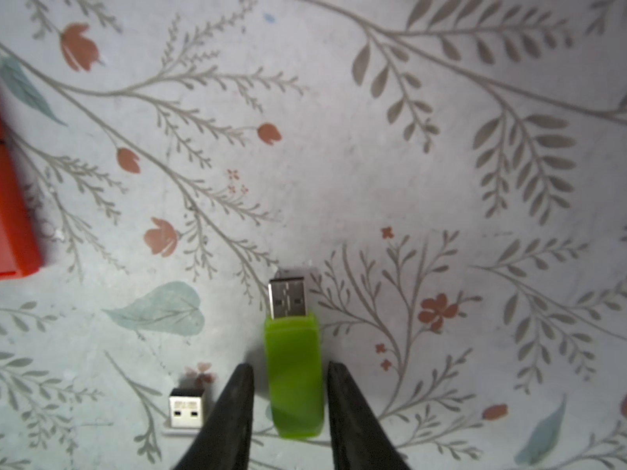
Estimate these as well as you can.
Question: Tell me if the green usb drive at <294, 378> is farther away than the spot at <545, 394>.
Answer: nope

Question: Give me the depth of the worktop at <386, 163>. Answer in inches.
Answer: 3.3 inches

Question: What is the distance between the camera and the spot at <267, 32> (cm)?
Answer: 7.3 centimetres

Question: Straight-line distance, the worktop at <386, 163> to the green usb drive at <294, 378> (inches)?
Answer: 2.8 inches

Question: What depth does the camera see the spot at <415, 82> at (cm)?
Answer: 8.0 centimetres

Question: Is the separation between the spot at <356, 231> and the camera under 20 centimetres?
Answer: yep

